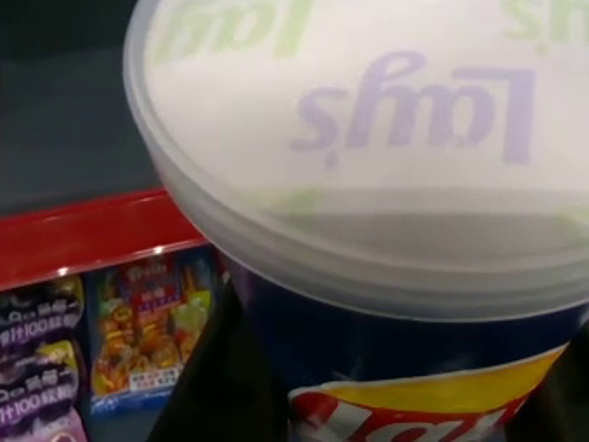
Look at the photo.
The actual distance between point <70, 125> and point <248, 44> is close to 13.0 in.
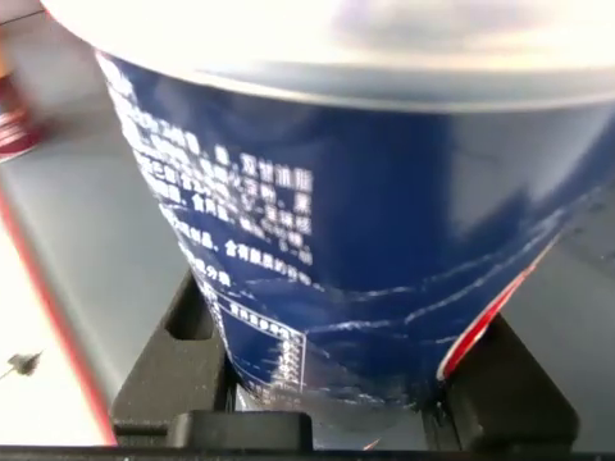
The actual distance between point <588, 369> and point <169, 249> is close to 10.6 in.
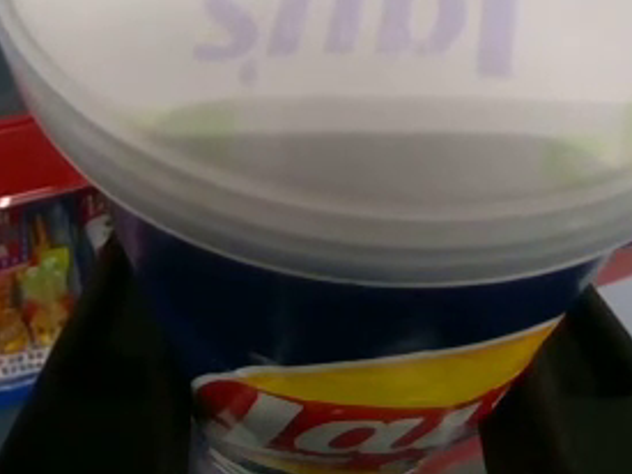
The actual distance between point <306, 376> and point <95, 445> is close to 0.9 in.
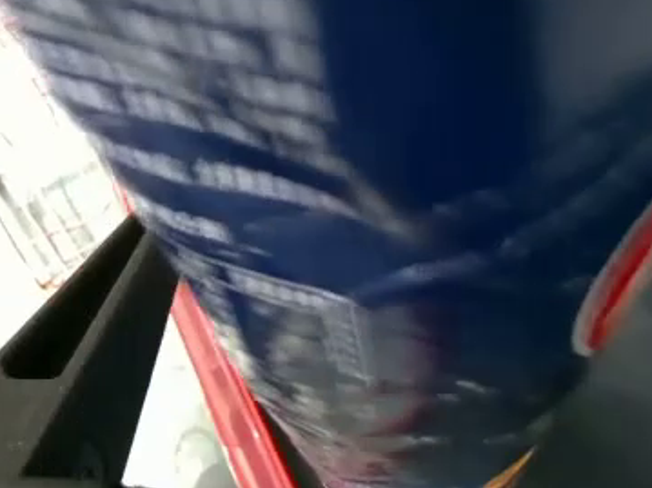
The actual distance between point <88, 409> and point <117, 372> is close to 0.4 in.
